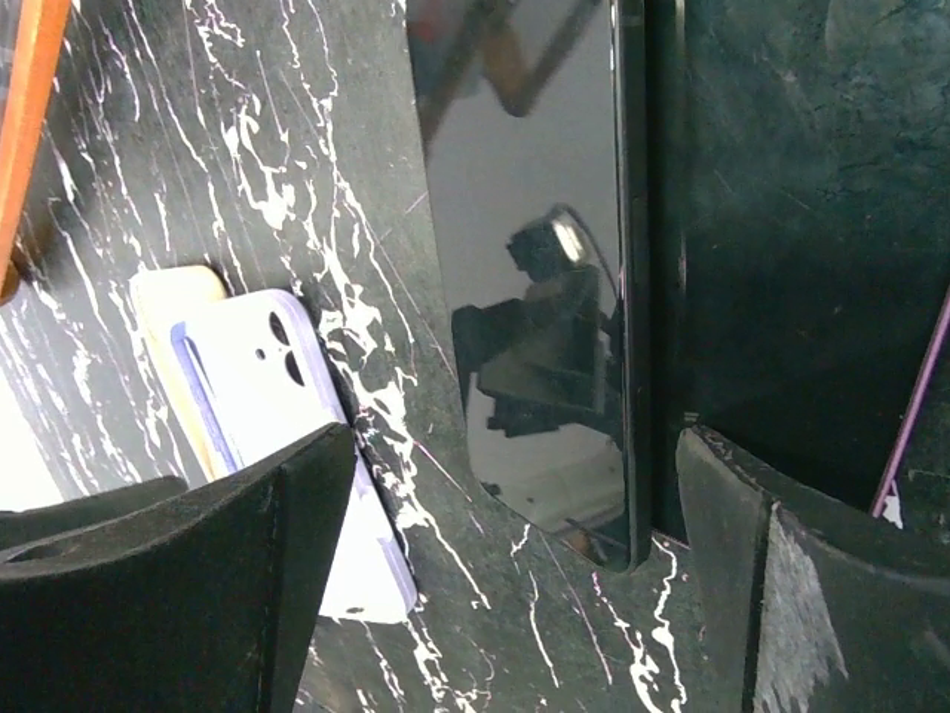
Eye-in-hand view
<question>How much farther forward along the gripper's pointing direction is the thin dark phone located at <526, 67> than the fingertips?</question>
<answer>5.3 centimeters from the fingertips.</answer>
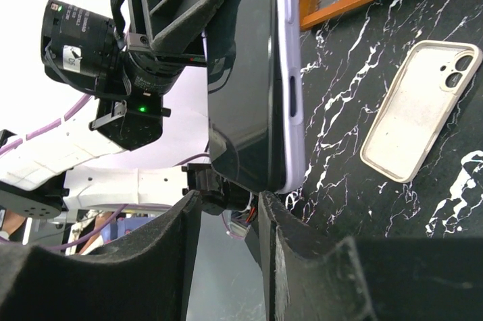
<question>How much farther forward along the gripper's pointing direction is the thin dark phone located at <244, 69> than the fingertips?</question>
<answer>5.2 centimeters from the fingertips.</answer>
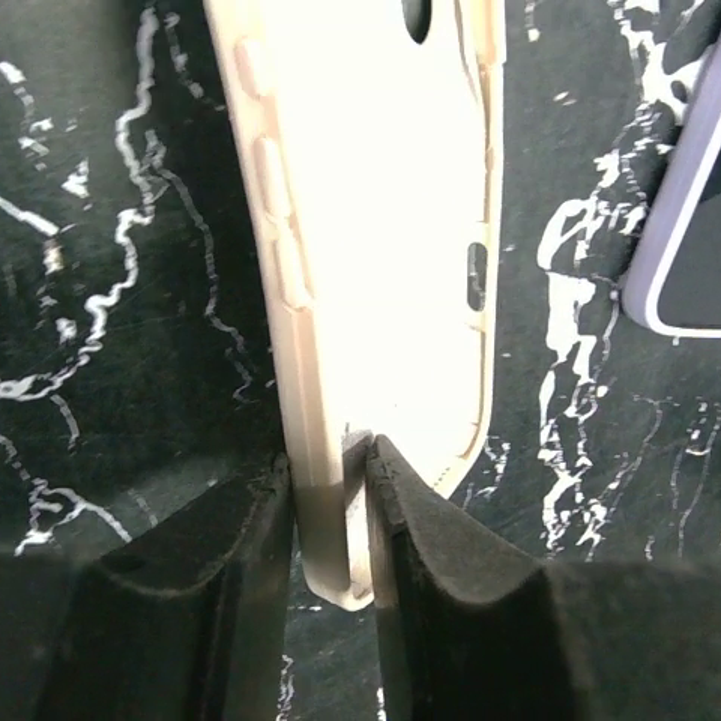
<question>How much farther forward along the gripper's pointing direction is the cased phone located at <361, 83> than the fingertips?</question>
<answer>3.9 centimeters from the fingertips.</answer>
